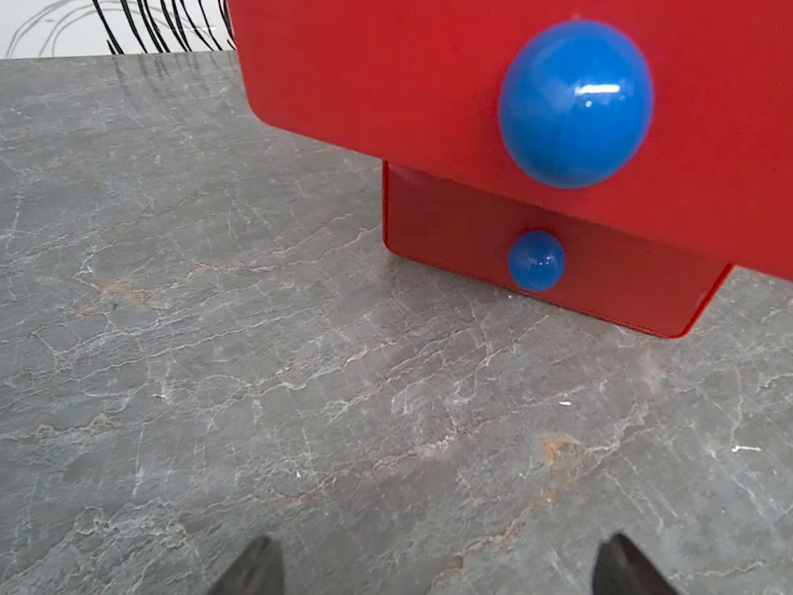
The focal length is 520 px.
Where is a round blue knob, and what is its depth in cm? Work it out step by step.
Pixel: (578, 88)
Edge pixels: (517, 163), (634, 45)
Span in pixels = √((634 - 517)² + (163 - 45)²) = 166 px
True span ≈ 3.1 cm
Depth = focal length · true span / span in pixels = 520 · 3.1 / 166 = 9.7 cm
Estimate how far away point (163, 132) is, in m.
0.41
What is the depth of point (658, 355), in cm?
30.1
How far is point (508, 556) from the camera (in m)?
0.22
